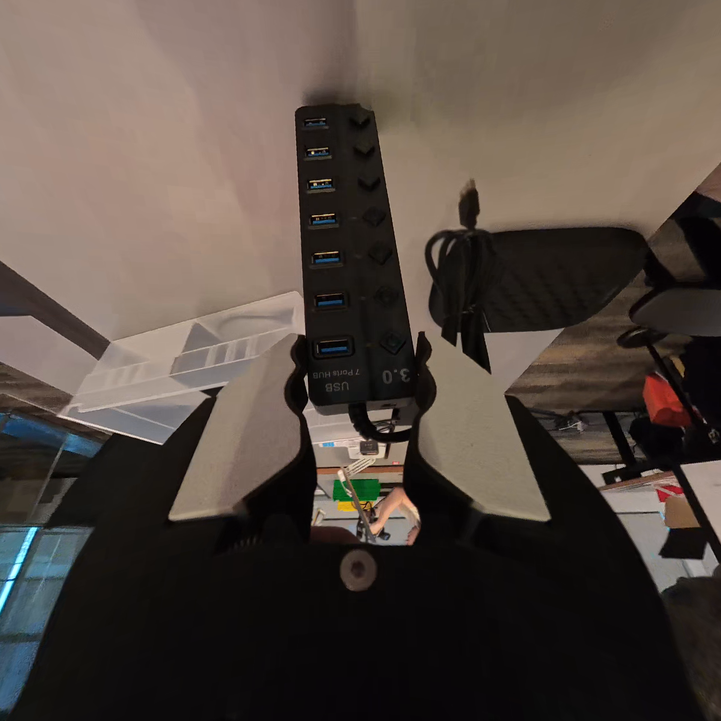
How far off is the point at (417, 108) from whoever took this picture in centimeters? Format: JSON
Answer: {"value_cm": 18.1}
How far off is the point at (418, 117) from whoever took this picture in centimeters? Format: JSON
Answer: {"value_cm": 18.4}
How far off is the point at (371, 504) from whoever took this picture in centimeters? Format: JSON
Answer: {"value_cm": 190.1}
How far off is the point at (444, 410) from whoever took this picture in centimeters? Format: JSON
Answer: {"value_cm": 8.5}
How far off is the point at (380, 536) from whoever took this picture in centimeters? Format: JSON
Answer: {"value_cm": 269.3}
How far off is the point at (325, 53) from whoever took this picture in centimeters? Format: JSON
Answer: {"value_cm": 15.9}
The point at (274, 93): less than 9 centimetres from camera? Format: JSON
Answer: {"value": false}
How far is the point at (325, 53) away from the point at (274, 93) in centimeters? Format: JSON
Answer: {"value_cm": 3.5}
